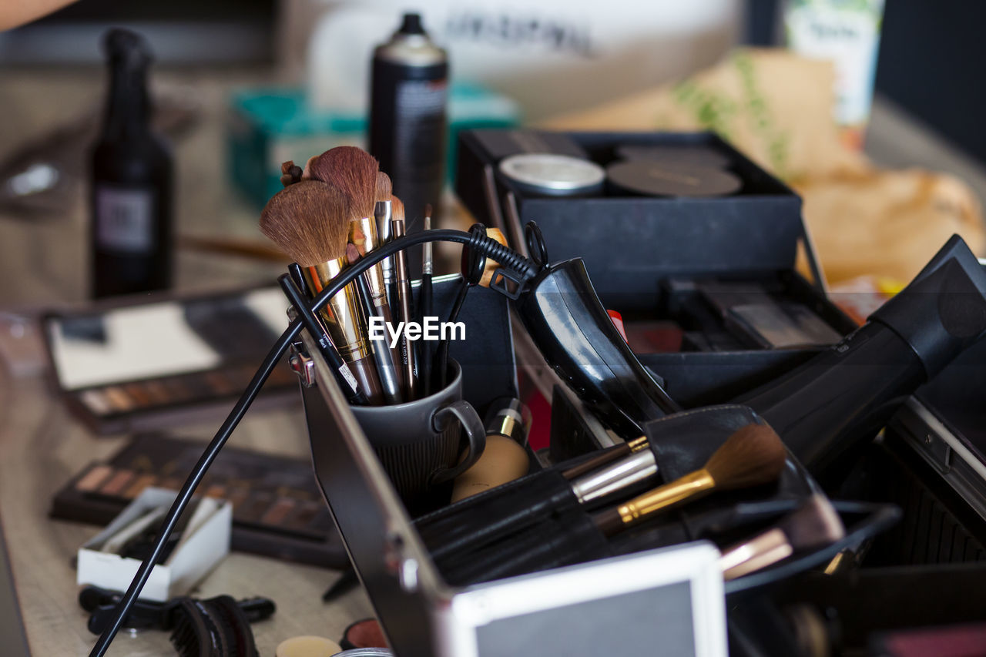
Would the dark glass bottle at pixel column 129, row 182 make it through a 0.045 m-wide passage? Reply YES or NO. NO
what is distance of the aerosol spray can at pixel column 409, row 118 to the camera roughly 1.31 m
In terms of depth, which comes first from the camera: the eyeshadow palette at pixel column 234, row 478 or the makeup brush at pixel column 362, row 217? the makeup brush
The dark glass bottle at pixel column 129, row 182 — real length? roughly 0.26 m
How much is the width of the aerosol spray can at pixel column 409, row 118? roughly 0.07 m
